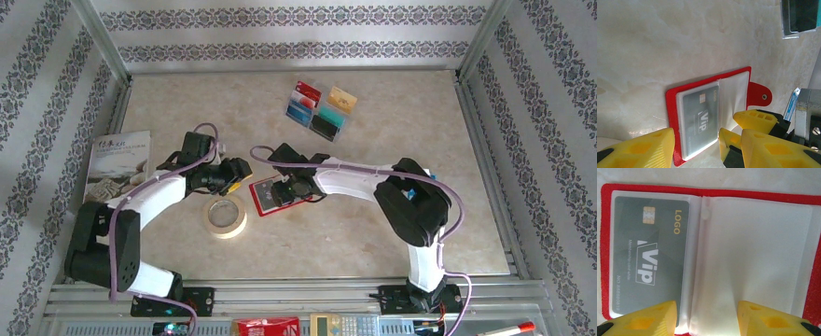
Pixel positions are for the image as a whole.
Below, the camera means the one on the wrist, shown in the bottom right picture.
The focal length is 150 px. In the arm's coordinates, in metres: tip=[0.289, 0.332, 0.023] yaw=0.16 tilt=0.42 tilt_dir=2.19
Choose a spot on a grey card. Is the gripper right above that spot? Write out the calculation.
Grey card: pixel (650, 255)
Going straight down, the gripper lands at: (707, 307)
Gap right in the image ≈ -0.038 m
Gap up in the image ≈ 0.034 m
Image right, in the arm's axes = (cos(yaw), sin(yaw)) = (cos(0.16), sin(0.16)) = (0.987, 0.159)
Image up, in the arm's axes = (-sin(yaw), cos(yaw)) = (-0.159, 0.987)
Move = gap right × image right + gap up × image up = -0.038 × (0.987, 0.159) + 0.034 × (-0.159, 0.987) = (-0.043, 0.028) m
New position = tip + move = (0.289, 0.332) + (-0.043, 0.028) = (0.246, 0.360) m
Distance to move = √((-0.043)² + 0.028²) = 0.051 m
Lined up (within 0.02 m)? 0.051 ≥ 0.02, so no
